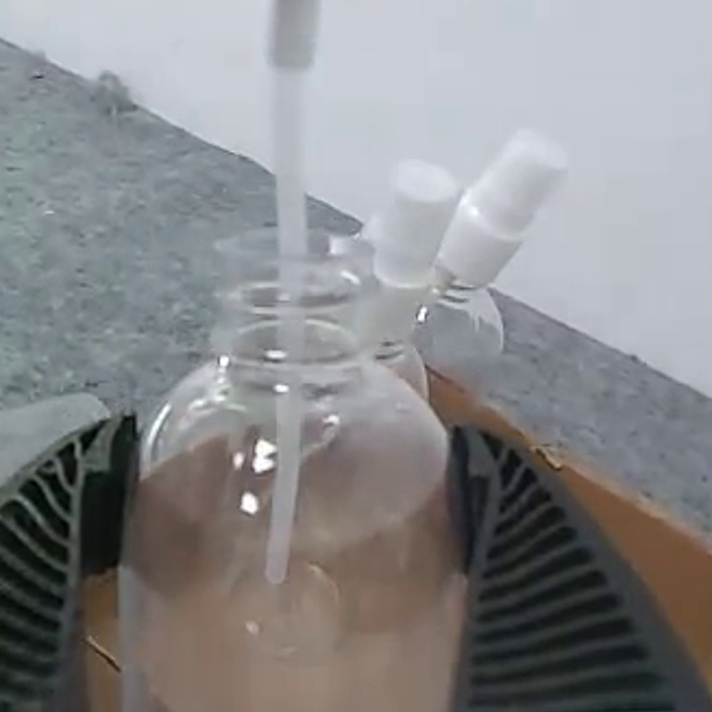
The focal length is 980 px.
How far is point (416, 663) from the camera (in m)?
0.121
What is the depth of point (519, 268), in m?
0.504
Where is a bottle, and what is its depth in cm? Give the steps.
Pixel: (316, 667)
Opposite edges: (133, 499), (447, 499)
Apparent size = 447 − 133 = 314 px
True size ≈ 4.0 cm
Depth = focal length × true size / apparent size = 980 × 4.0 / 314 = 12.5 cm
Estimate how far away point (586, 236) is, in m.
0.481
